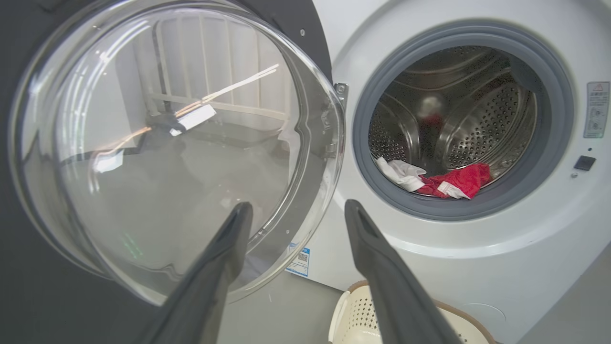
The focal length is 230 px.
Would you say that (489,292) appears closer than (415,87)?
Yes

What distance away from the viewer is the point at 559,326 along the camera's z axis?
59.9cm

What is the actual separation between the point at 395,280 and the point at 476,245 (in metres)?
0.517

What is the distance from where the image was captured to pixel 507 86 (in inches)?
23.85

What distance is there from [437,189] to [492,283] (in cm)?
21.7

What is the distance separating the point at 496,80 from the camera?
60.2 cm

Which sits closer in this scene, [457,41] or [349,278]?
[457,41]

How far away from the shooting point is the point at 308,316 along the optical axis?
0.600m

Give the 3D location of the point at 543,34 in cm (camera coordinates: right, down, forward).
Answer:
(32.9, -21.0, 29.8)

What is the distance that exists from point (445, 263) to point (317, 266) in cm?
30.3

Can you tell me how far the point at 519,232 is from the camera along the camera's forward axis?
41.8 cm

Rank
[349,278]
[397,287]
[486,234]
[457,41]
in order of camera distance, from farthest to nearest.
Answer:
[349,278], [486,234], [457,41], [397,287]

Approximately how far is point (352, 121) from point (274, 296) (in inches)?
20.06

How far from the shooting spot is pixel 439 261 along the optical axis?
48.6 cm

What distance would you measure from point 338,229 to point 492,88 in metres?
0.574

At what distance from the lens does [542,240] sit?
0.395m

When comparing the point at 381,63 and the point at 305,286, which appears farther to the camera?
the point at 305,286

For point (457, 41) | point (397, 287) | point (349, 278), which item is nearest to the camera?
point (397, 287)

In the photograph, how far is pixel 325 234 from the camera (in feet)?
1.849

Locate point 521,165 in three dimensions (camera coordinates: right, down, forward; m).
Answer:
(0.378, -0.036, 0.395)

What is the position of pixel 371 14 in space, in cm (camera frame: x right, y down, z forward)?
(10.0, -26.0, 34.5)

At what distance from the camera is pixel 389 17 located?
1.147ft

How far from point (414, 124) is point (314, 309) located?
2.047 ft
